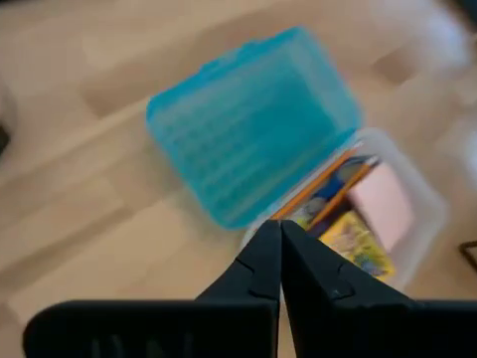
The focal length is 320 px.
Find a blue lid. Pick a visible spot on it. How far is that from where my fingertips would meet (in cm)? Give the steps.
Where the fingertips would meet: at (274, 239), depth ~ 11.0 cm
Blue lid: at (248, 124), depth ~ 33.7 cm
Ahead = object depth - fingertip depth = 33.7 - 11.0 = 22.7 cm
Right of the fingertips ~ -0.5 cm
Down from the fingertips ~ -7.9 cm
Distance = sqrt(ahead**2 + right**2 + down**2) = sqrt(22.7**2 + (-0.5)**2 + (-7.9)**2) = 24.0 cm
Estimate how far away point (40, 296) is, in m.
0.23
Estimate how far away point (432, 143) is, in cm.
45.0
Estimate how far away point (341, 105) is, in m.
0.38
